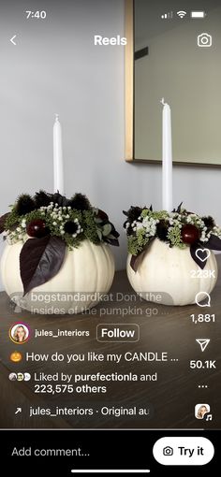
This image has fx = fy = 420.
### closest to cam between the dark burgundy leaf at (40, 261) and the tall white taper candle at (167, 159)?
The dark burgundy leaf is closer to the camera.

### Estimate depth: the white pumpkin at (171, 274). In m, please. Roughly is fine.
Looks like 0.79 m.

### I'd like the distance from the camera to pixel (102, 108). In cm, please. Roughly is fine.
The depth is 107 cm.

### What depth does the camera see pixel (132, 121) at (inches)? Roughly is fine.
The depth is 43 in.

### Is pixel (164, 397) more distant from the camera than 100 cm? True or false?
false

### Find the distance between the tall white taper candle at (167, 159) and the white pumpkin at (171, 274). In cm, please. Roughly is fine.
25 cm

